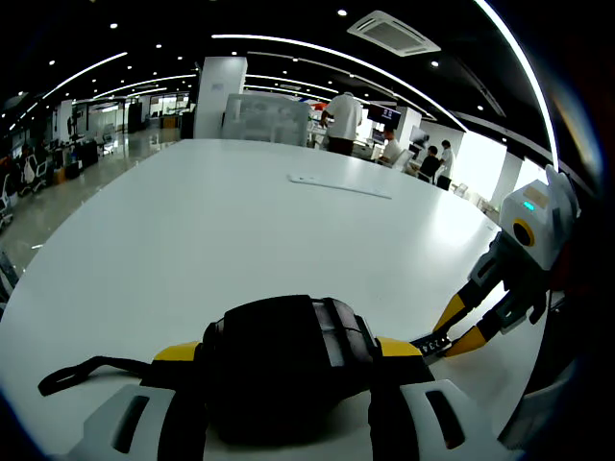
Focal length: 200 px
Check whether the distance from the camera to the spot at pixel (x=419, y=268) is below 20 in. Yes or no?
yes
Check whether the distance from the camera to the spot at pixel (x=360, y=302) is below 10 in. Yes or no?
yes
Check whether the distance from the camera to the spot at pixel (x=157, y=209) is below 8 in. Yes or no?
no
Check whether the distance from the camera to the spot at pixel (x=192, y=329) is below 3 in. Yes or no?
no
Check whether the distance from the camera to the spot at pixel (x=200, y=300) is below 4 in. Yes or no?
no
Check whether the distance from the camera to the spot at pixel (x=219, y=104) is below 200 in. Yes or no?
yes
